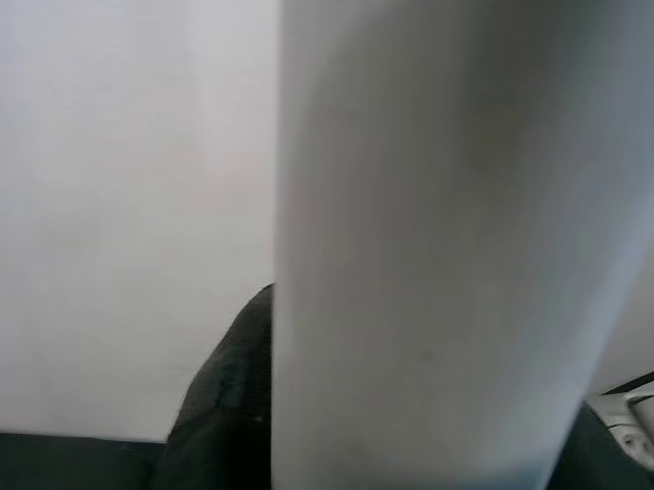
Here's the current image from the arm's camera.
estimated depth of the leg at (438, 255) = 6.0 cm.
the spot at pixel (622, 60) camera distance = 6.9 cm.
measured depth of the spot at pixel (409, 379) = 6.4 cm.
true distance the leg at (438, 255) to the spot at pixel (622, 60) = 4.6 cm.
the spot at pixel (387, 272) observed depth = 6.2 cm.
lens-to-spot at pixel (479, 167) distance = 5.8 cm.
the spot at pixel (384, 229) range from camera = 6.2 cm.
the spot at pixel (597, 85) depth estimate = 6.3 cm.
